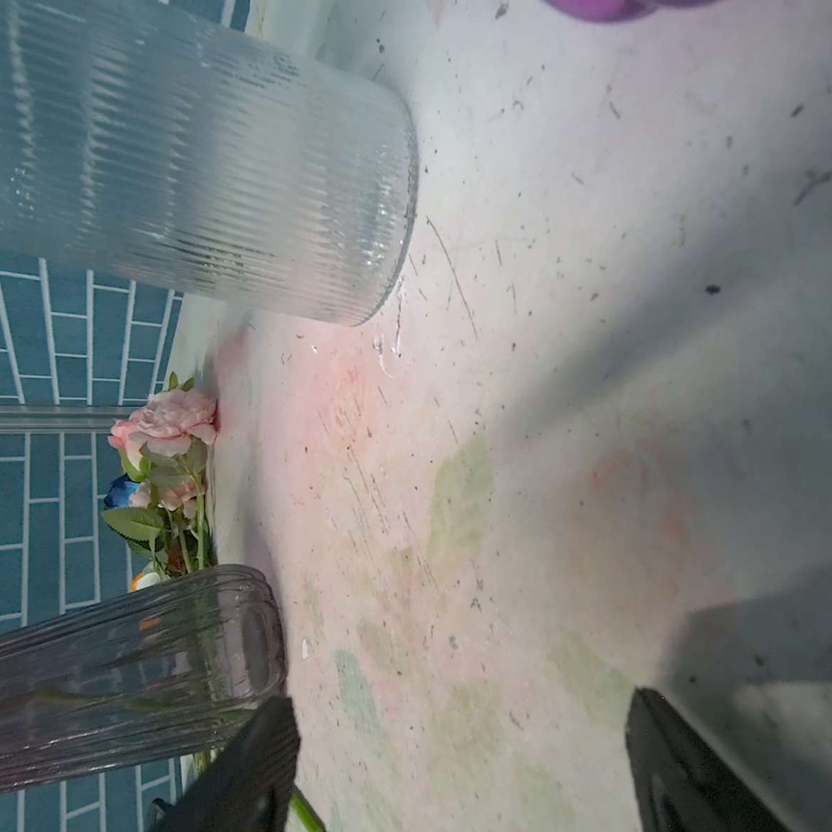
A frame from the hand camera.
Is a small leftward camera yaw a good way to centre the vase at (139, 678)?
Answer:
yes
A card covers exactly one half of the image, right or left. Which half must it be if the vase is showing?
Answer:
right
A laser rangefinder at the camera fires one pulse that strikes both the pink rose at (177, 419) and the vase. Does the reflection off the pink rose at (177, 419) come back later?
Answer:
yes
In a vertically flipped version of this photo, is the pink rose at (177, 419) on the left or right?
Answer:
left
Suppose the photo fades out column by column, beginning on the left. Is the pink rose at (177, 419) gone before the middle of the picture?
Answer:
yes
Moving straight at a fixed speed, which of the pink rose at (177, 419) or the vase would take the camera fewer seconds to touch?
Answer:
the vase
